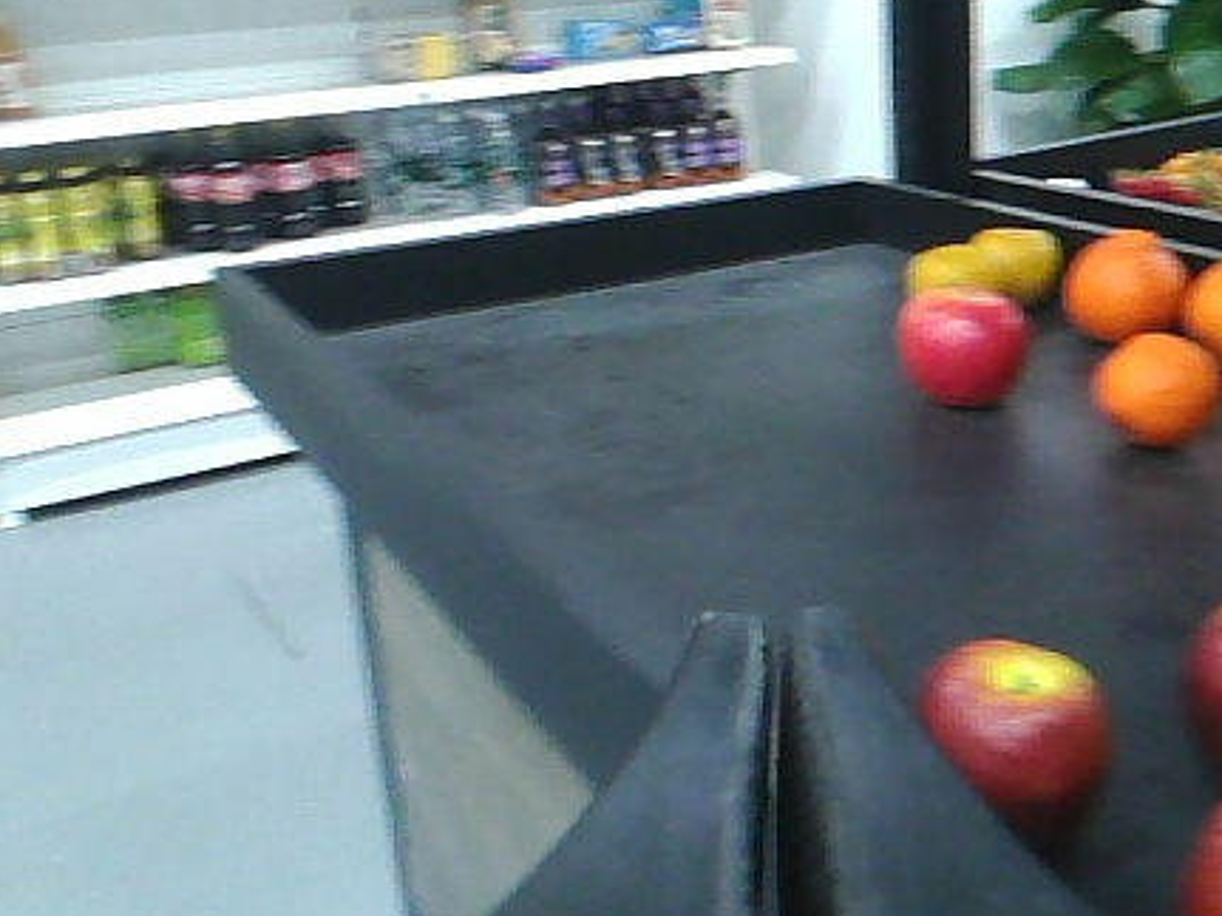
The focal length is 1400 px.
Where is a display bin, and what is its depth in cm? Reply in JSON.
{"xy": [622, 426], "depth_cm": 104.4}
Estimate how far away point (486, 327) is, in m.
1.31
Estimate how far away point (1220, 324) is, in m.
1.07
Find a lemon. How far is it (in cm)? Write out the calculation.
Position in the image: (1027, 253)
Endpoints: (1004, 228), (1048, 291)
Apparent size = √((1048 − 1004)² + (291 − 228)²) = 77 px
Actual size ≈ 7.0 cm
Depth = focal length × actual size ÷ apparent size = 1400 × 7.0 ÷ 77 = 127.3 cm
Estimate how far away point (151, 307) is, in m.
2.92
